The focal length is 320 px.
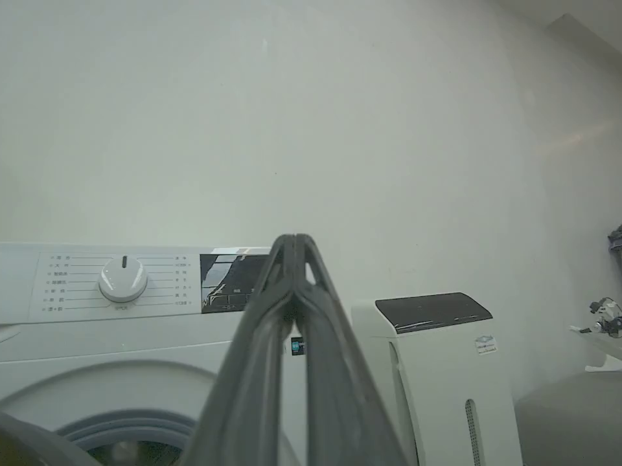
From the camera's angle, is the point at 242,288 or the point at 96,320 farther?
the point at 242,288

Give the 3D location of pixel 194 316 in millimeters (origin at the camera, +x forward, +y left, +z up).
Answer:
(422, 159, -113)

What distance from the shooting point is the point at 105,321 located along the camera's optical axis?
1.246ft

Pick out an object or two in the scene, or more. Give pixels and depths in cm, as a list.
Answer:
- control panel (122, 281): 39.1 cm

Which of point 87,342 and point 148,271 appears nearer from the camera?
point 87,342

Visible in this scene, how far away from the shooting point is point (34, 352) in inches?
13.37

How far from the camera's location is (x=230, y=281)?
45.8 centimetres

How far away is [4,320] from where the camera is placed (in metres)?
0.338

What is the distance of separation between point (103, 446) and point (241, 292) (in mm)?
242

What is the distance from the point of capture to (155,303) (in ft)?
1.342

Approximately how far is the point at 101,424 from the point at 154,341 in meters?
0.107

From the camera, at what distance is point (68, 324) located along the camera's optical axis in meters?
0.364

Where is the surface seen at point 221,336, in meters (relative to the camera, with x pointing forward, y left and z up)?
(0.429, 0.124, -0.141)

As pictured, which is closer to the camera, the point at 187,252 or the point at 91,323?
the point at 91,323

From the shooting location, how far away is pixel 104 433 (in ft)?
1.178

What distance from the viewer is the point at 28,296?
0.354 m

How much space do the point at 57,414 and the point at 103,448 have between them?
0.067m

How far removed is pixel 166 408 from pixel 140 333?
99mm
